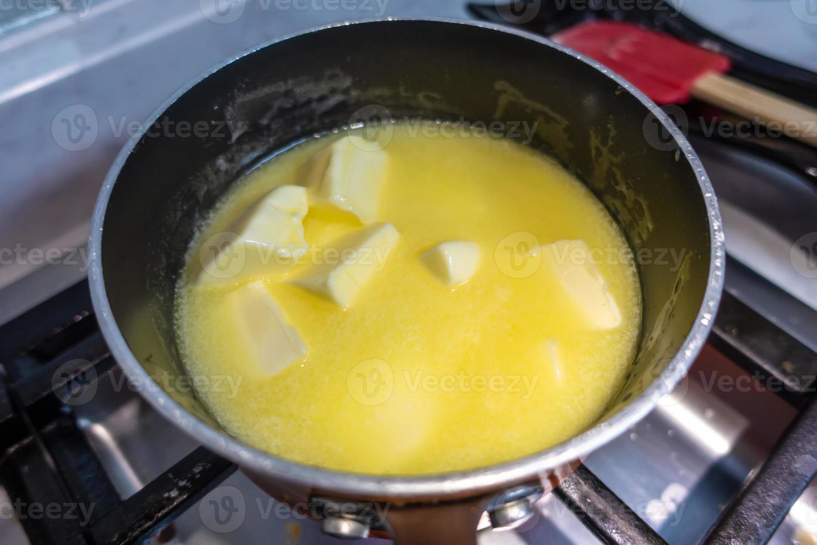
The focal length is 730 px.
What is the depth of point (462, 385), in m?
0.24
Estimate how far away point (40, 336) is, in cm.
24.8
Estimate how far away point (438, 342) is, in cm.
24.7
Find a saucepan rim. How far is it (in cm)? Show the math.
Pixel: (417, 483)
Edges: (123, 365), (711, 321)
Apparent size = √((711 - 123)² + (365 - 321)²) = 590 px
Physical size ≈ 14.1 cm
Distance from the camera = focal length · physical size / apparent size = 730 · 14.1 / 590 = 17.4 cm
